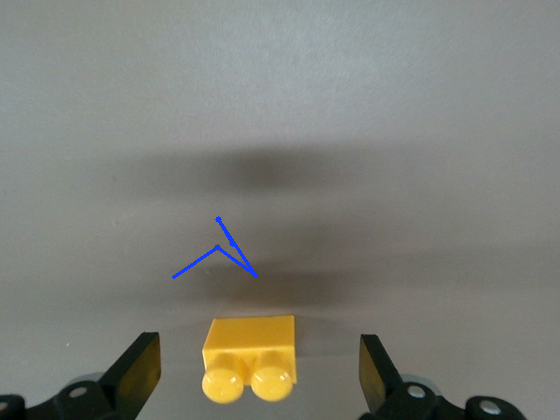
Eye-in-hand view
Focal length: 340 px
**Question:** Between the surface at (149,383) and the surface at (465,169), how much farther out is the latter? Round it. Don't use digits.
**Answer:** Nine centimetres.

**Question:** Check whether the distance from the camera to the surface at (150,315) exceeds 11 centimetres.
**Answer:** Yes.

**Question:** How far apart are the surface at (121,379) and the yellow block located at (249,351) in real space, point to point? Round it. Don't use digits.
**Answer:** Twelve centimetres.

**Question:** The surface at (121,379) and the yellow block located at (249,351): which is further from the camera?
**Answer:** The yellow block located at (249,351).

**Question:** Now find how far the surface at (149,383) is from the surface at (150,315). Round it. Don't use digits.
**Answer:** Thirteen centimetres.

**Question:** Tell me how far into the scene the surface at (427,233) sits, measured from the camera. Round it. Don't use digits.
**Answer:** Twenty-four centimetres.

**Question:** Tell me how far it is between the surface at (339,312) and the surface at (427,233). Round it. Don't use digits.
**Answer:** Nine centimetres.

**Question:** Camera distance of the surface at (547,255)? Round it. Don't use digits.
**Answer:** Twenty-five centimetres.

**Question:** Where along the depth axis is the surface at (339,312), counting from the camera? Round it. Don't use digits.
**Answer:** Twenty-six centimetres.

